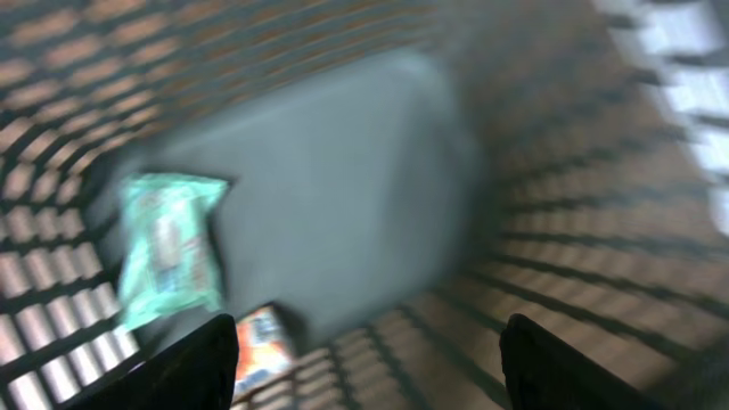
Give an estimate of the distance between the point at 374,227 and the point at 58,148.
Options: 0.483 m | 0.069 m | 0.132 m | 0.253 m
0.253 m

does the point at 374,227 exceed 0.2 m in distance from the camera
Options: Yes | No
Yes

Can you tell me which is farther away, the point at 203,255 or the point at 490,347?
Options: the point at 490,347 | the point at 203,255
the point at 203,255

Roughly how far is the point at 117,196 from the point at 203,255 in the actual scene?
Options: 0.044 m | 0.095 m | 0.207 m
0.095 m

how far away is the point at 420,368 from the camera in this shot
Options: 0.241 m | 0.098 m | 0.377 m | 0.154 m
0.241 m

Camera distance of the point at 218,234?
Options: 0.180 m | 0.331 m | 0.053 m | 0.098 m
0.331 m

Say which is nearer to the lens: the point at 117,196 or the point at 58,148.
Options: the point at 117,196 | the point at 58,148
the point at 58,148

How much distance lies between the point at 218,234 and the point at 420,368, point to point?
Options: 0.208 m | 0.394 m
0.208 m

